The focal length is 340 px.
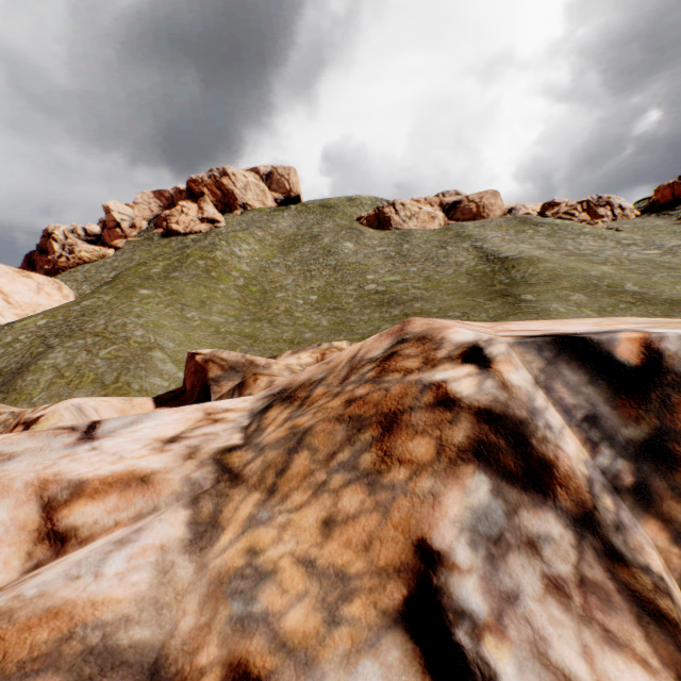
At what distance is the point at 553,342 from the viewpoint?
330 cm

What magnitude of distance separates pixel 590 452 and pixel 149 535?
369 centimetres

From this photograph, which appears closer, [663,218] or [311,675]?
[311,675]

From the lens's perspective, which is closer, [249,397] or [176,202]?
[249,397]

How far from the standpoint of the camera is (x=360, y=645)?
179 centimetres

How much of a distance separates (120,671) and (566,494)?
3160 mm

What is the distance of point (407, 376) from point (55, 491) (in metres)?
3.57

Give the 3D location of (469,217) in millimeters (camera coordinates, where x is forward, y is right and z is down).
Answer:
(56188, 21334, -20280)

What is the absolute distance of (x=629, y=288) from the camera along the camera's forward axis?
20.8 metres

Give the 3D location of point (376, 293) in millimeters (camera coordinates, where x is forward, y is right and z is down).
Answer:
(31312, 3278, -4354)

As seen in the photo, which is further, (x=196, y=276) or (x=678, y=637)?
(x=196, y=276)

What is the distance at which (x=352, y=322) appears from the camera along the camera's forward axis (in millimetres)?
26078

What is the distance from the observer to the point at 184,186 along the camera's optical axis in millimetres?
76562

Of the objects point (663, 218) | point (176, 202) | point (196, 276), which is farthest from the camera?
point (176, 202)

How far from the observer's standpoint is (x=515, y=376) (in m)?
3.10

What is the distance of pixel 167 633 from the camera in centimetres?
227

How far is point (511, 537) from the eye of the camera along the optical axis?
2143 mm

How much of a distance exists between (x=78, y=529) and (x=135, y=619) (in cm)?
132

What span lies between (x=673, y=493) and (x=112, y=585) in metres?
4.26

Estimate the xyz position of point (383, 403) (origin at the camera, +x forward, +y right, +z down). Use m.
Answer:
(3.22, 0.41, 0.60)

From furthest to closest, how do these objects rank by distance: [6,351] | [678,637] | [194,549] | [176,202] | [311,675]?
[176,202] > [6,351] > [194,549] > [678,637] > [311,675]

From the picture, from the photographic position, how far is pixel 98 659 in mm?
2094

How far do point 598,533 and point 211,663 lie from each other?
2.67 meters
